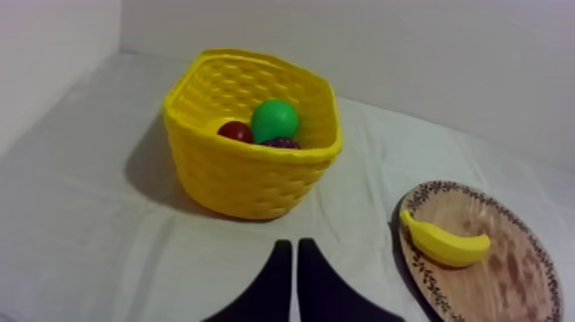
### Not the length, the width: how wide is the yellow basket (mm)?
176 mm

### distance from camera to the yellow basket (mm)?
I'd estimate 303 mm.

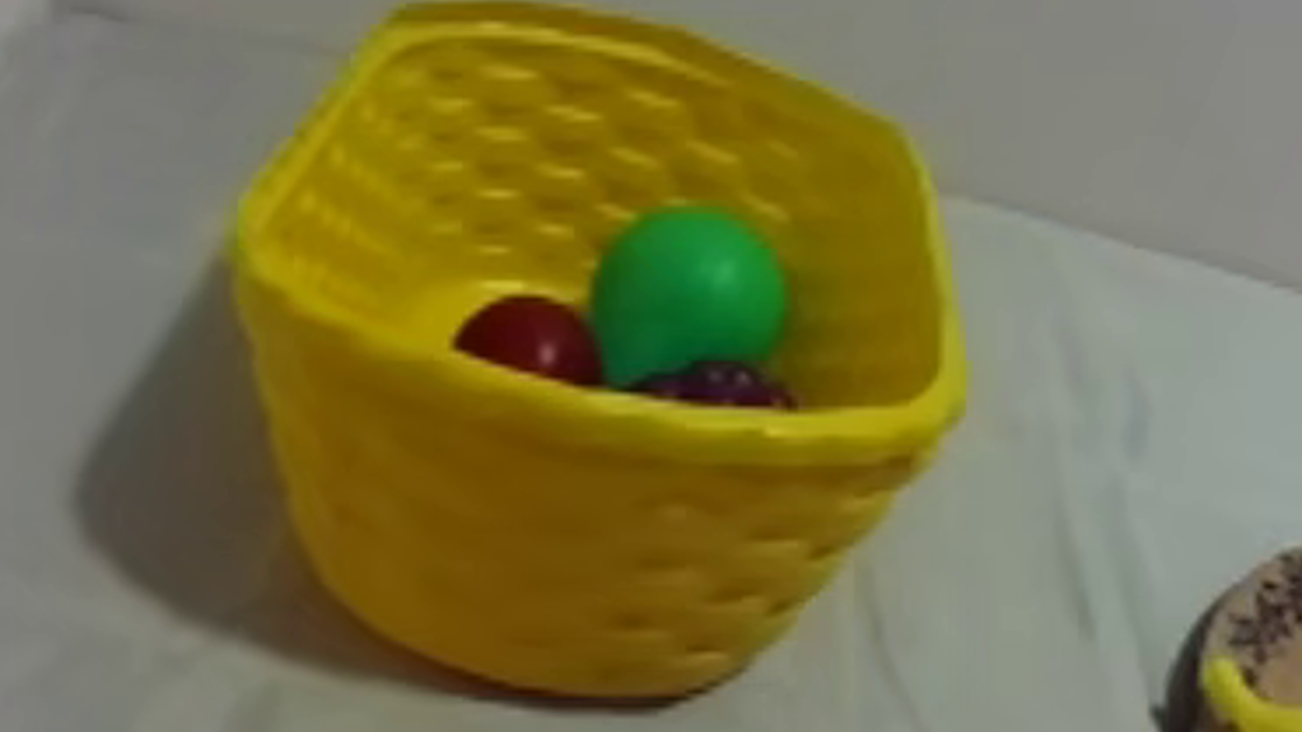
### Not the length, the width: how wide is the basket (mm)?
179 mm

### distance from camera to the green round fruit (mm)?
I'd estimate 425 mm.

